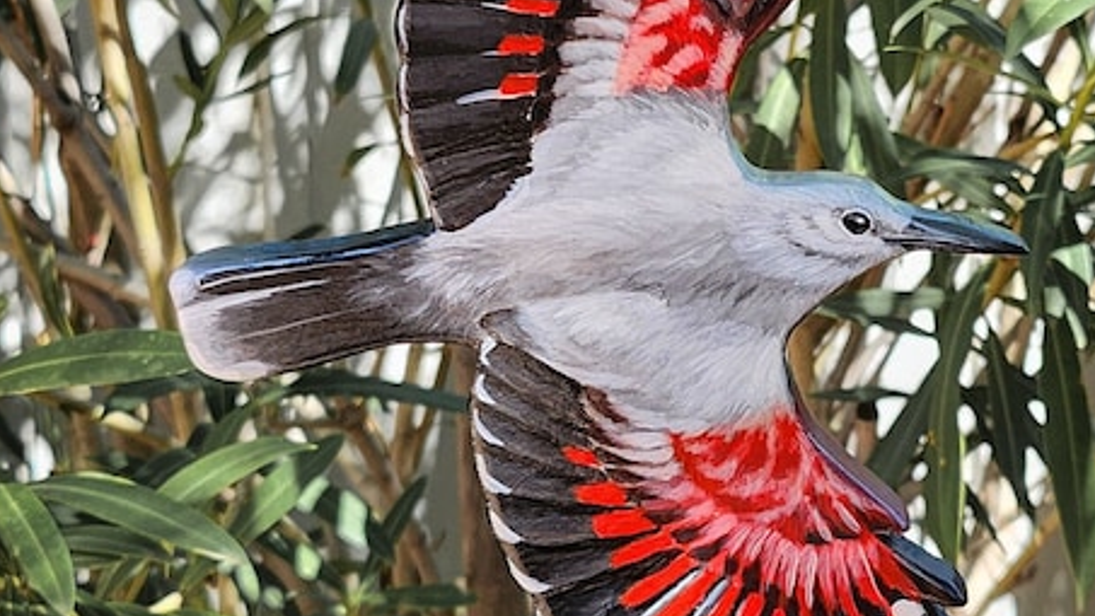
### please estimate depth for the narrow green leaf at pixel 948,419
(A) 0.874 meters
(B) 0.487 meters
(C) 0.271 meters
A

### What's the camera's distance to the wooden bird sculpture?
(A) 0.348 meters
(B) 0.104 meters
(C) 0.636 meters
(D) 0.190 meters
C

